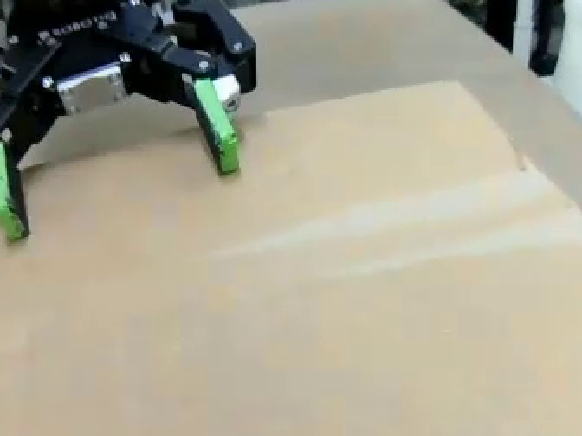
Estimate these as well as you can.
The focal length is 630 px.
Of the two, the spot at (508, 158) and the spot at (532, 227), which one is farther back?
spot at (508, 158)
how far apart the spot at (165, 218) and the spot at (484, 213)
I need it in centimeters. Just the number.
12.1
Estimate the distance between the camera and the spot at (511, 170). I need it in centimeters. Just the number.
24.8
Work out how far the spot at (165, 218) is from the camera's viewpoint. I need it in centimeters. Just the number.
24.2
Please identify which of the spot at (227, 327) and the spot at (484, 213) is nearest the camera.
spot at (227, 327)
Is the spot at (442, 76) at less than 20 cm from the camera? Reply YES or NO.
NO
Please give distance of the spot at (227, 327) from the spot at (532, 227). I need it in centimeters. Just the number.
11.6
